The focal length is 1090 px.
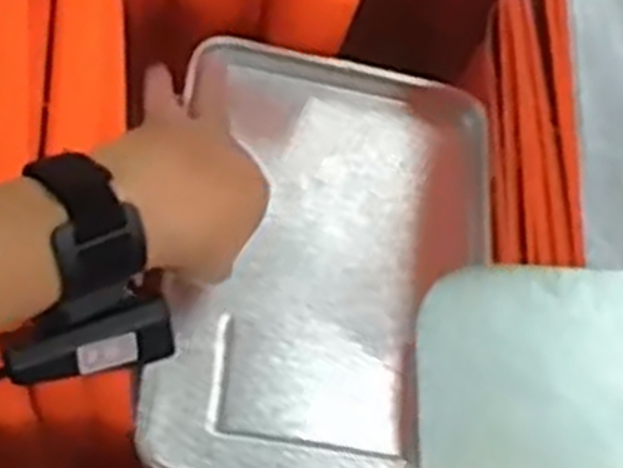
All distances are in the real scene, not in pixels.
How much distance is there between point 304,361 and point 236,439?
5.7 centimetres

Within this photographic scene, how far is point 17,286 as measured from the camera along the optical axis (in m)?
0.402

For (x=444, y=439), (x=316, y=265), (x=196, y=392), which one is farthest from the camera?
(x=316, y=265)

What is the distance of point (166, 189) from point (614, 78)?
0.253 meters

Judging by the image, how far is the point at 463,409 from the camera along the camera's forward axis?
0.395 m

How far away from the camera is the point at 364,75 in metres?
0.639

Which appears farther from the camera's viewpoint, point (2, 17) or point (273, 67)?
point (273, 67)

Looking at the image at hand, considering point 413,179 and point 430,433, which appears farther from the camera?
point 413,179

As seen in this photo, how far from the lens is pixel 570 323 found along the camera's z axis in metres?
0.417

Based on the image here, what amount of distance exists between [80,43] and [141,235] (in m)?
0.175

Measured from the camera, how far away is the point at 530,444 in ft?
1.292

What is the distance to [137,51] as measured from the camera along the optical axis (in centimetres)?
58.1

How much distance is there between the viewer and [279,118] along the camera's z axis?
626mm

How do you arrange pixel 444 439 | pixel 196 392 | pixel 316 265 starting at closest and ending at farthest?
pixel 444 439 < pixel 196 392 < pixel 316 265

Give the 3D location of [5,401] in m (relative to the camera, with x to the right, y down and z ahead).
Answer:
(-0.139, 0.076, 0.491)

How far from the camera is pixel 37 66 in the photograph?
560mm

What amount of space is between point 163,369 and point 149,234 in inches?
5.18

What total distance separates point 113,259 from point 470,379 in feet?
0.470

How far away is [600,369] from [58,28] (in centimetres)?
32.8

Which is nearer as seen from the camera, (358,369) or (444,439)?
(444,439)

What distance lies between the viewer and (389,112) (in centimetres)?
64.6

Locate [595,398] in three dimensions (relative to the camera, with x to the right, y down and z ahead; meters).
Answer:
(0.105, 0.061, 0.404)

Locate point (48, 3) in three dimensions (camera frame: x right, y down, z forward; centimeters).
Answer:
(-13.9, -12.2, 58.1)
